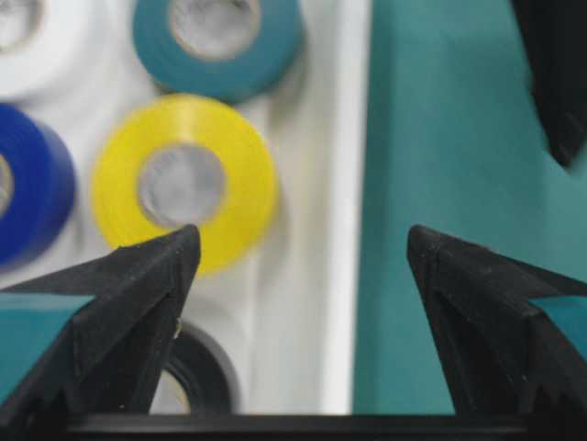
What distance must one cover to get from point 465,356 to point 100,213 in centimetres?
15.3

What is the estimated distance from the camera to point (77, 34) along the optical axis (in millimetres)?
236

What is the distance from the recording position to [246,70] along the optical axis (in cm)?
23.2

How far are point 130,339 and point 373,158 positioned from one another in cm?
14.0

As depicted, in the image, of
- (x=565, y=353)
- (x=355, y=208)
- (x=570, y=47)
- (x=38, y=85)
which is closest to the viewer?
(x=565, y=353)

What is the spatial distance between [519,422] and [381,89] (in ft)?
0.601

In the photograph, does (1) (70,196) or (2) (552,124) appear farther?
(1) (70,196)

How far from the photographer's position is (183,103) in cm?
23.0

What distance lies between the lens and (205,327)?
242mm

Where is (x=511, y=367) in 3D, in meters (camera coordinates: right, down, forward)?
(0.038, 0.025, 0.096)

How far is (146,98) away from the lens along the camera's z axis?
0.254 metres

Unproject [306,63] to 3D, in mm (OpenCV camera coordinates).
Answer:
(10, -64, 247)

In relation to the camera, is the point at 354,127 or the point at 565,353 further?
the point at 354,127

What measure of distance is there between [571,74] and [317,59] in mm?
112

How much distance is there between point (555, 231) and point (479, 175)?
37 mm

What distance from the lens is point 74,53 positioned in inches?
9.27

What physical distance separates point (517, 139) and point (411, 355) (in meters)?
0.098

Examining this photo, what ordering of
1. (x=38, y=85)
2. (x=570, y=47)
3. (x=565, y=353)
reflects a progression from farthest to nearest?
1. (x=38, y=85)
2. (x=570, y=47)
3. (x=565, y=353)

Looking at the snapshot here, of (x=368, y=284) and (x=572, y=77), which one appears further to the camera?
(x=368, y=284)

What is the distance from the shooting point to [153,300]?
0.137 m

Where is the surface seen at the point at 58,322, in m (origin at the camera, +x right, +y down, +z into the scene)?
(-0.036, 0.017, 0.092)

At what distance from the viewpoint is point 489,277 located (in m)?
0.112

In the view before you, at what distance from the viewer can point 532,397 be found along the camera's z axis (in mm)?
89
